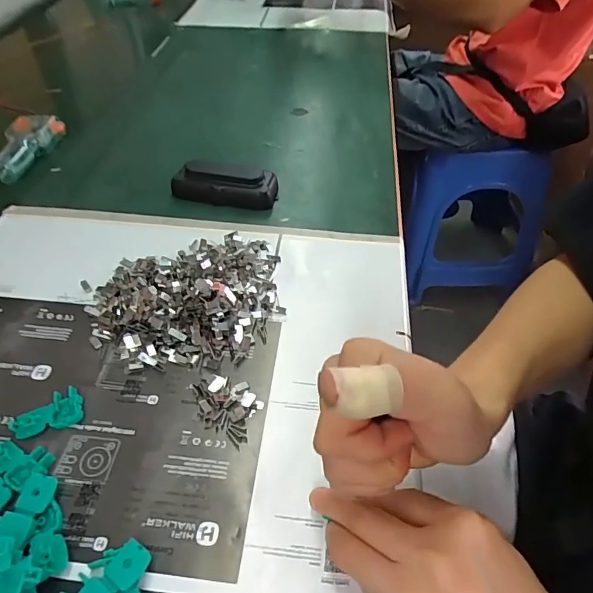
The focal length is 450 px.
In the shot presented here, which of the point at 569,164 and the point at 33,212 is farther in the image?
the point at 569,164

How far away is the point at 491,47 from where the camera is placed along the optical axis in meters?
0.86

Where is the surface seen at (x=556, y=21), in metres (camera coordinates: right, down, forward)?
(0.460, -0.485, 0.794)

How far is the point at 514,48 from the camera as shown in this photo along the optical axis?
33.29 inches

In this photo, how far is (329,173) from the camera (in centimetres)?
51.5

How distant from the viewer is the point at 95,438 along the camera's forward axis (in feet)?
0.97

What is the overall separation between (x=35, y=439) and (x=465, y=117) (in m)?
0.97

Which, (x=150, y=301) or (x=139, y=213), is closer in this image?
(x=150, y=301)

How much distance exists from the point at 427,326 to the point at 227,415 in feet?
3.70

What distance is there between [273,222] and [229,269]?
89mm

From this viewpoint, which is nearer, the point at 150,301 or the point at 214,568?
the point at 214,568

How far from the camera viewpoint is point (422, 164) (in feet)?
3.57

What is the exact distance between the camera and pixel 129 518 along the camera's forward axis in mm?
263

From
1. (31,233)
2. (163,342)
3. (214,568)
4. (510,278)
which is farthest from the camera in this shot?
(510,278)

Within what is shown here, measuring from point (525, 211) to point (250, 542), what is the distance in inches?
45.09

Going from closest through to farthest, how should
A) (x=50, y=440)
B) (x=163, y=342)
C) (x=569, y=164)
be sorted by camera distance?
(x=50, y=440) < (x=163, y=342) < (x=569, y=164)

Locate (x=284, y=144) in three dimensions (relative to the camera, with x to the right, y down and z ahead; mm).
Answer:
(-15, -187, 552)

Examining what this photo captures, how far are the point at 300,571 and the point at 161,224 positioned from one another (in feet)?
1.08

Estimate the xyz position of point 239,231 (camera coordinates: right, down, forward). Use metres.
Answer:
(-0.056, -0.064, 0.438)

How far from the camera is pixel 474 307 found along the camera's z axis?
130.7cm

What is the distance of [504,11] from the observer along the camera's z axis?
0.68 metres

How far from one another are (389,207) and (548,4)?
48.7cm

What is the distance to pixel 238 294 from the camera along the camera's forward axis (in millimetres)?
369
